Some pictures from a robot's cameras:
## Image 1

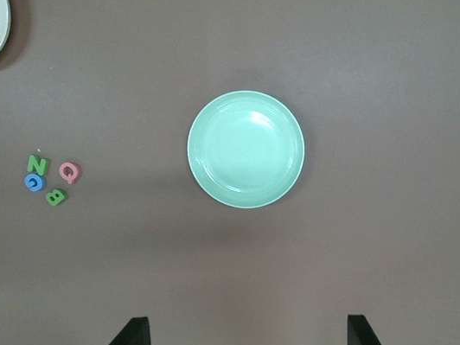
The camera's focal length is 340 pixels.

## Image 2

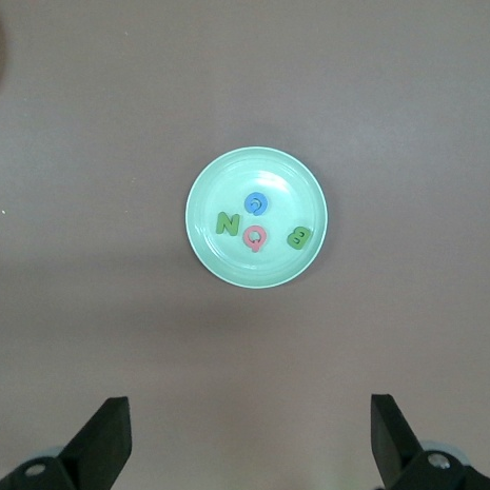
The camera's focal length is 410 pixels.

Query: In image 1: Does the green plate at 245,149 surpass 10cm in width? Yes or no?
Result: yes
